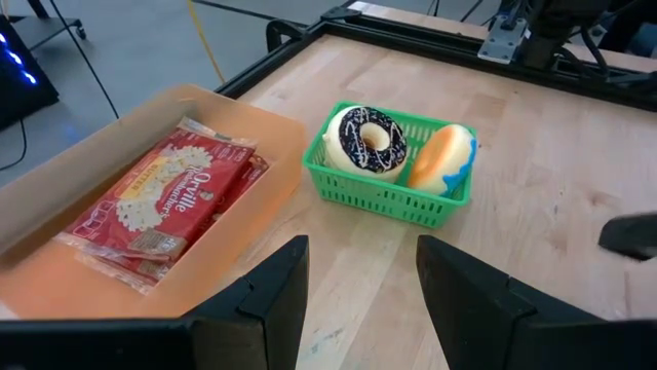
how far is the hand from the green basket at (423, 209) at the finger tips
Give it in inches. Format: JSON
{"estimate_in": 8.1}

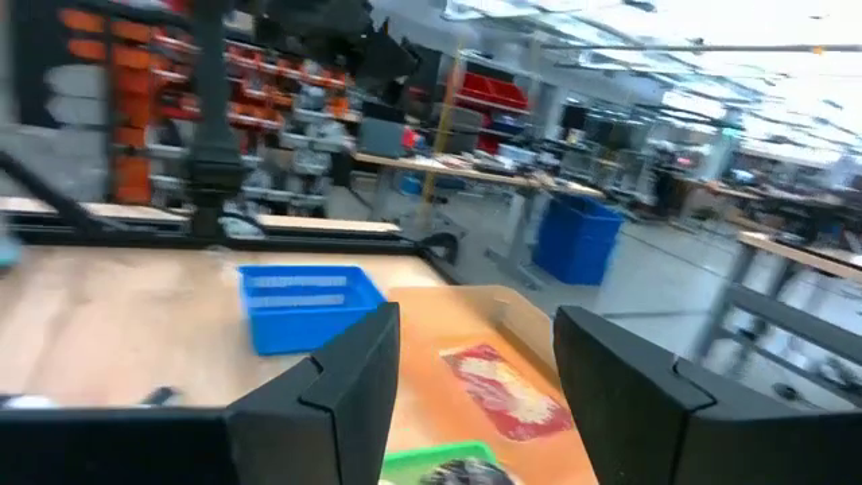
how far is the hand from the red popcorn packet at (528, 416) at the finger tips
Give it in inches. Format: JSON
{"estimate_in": 13.4}

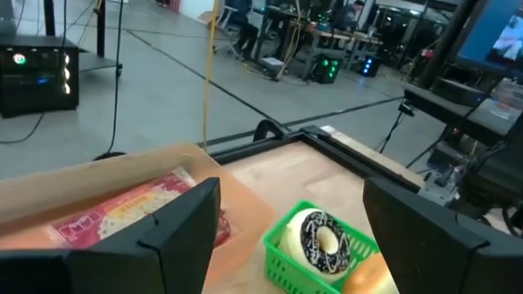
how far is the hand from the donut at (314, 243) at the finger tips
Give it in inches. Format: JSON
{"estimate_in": 8.8}

